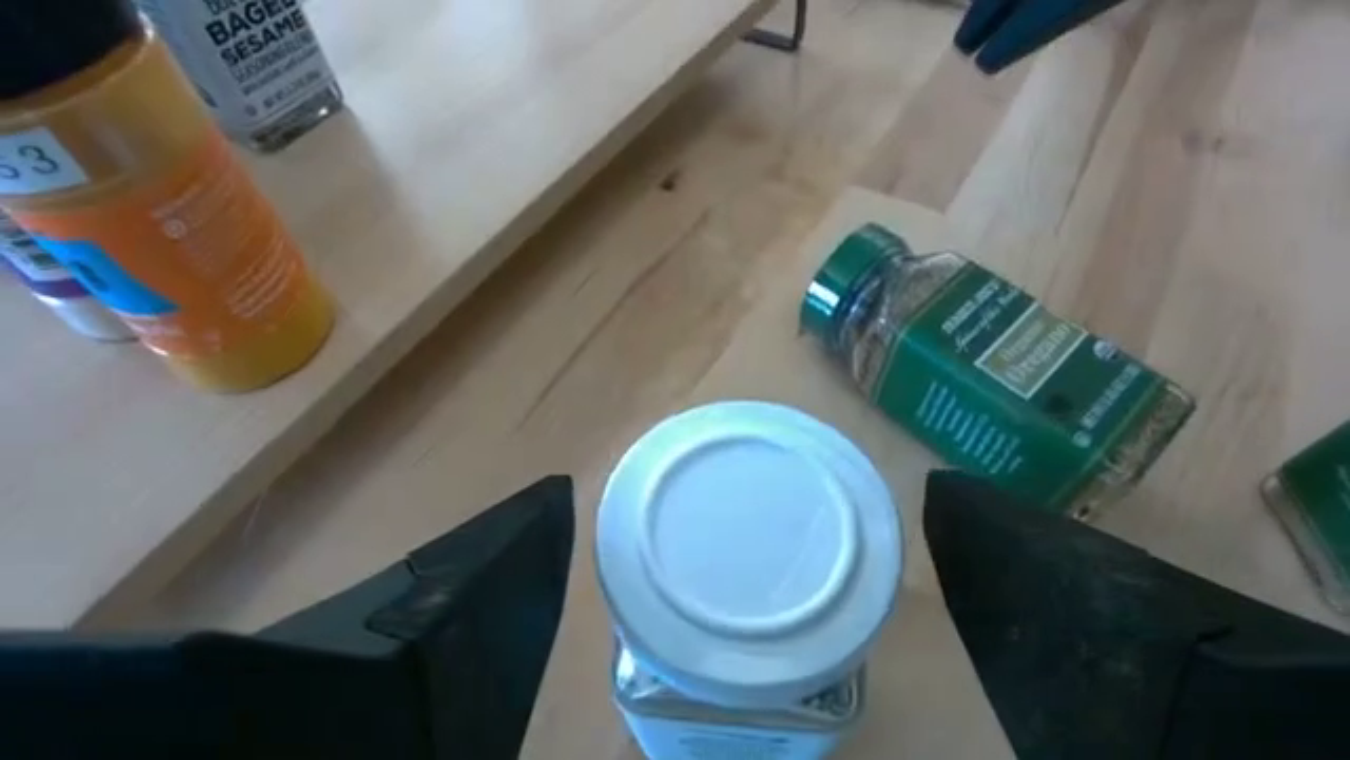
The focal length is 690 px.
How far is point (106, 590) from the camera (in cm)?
16.2
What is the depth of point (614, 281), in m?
0.276
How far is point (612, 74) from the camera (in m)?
0.283
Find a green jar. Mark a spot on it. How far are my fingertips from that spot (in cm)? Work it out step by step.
Where the fingertips would meet: at (743, 505), depth ~ 11.0 cm
Green jar: at (992, 381), depth ~ 18.9 cm
Ahead = object depth - fingertip depth = 18.9 - 11.0 = 7.9 cm
Right of the fingertips ~ 7.7 cm
Down from the fingertips ~ -2.0 cm
Total distance = sqrt(ahead**2 + right**2 + down**2) = sqrt(7.9**2 + 7.7**2 + (-2.0)**2) = 11.2 cm
